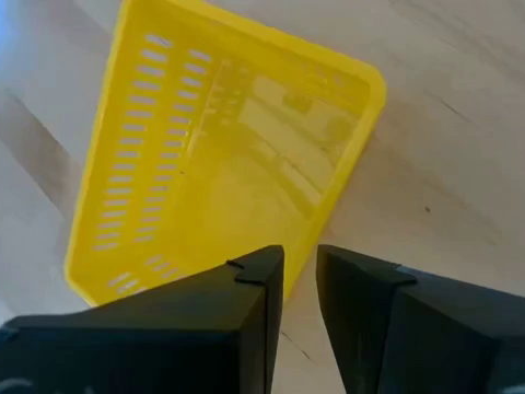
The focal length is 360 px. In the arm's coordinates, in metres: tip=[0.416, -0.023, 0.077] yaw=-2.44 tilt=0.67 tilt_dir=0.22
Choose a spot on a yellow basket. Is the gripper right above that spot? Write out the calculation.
Yellow basket: pixel (240, 108)
Going straight down, the gripper lands at: (382, 231)
Offset right in the image ≈ -0.071 m
Offset up in the image ≈ 0.064 m
Image right, in the arm's axes = (cos(yaw), sin(yaw)) = (cos(-2.44), sin(-2.44)) = (-0.764, -0.645)
Image up, in the arm's axes = (-sin(yaw), cos(yaw)) = (0.645, -0.764)
Move = offset right * image right + offset up * image up = -0.071 * (-0.764, -0.645) + 0.064 * (0.645, -0.764) = (0.096, -0.003) m
New position = tip + move = (0.416, -0.023) + (0.096, -0.003) = (0.512, -0.026) m
Length of the move = sqrt(0.096^2 + (-0.003)^2) = 0.096 m
Lined up (within 0.02 m)? 0.096 >= 0.02, so no
